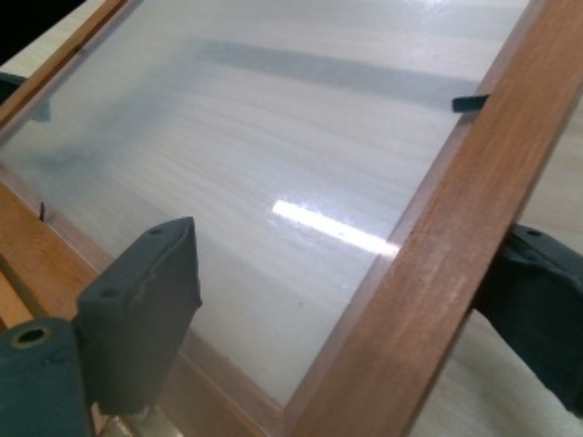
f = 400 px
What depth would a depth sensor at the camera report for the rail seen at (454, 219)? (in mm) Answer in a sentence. The estimated depth of the rail seen at (454, 219) from the camera is 83 millimeters.
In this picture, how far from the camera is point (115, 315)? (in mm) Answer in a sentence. From the viewpoint of this photo, point (115, 315) is 65 millimeters away.
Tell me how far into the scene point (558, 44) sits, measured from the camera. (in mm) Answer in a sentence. From the lens, point (558, 44) is about 92 millimeters away.
